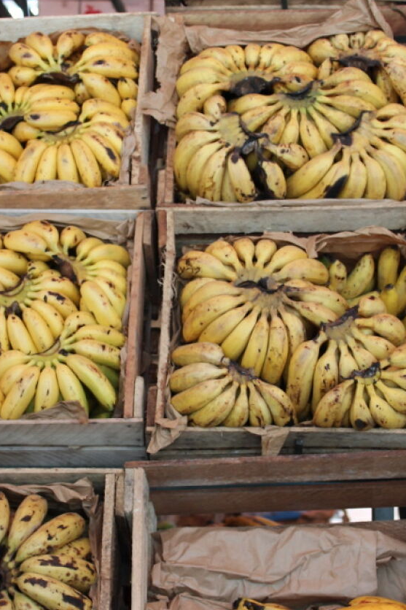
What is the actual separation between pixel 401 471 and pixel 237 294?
804 mm

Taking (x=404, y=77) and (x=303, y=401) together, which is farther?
(x=404, y=77)

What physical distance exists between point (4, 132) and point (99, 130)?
0.40 meters

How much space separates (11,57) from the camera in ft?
13.5

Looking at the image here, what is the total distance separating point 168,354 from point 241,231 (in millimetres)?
651

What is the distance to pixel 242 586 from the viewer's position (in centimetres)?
289

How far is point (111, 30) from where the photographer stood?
424cm

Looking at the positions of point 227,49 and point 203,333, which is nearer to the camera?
point 203,333

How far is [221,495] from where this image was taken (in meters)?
3.04

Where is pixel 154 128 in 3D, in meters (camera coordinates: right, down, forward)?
(-0.20, -0.75, 4.09)

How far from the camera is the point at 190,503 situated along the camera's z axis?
310cm

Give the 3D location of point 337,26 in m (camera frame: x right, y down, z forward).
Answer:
(0.55, -1.14, 3.96)

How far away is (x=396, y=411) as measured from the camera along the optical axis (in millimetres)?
3036

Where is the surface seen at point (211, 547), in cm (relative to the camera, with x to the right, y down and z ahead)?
(2, 75, 298)

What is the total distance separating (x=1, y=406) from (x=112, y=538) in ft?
2.00

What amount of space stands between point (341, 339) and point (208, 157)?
36.2 inches

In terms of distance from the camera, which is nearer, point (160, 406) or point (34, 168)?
point (160, 406)

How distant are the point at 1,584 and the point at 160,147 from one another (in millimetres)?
2059

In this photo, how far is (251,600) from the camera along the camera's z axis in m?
2.72

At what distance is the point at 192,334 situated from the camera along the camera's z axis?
3280 mm

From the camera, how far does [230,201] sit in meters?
3.61
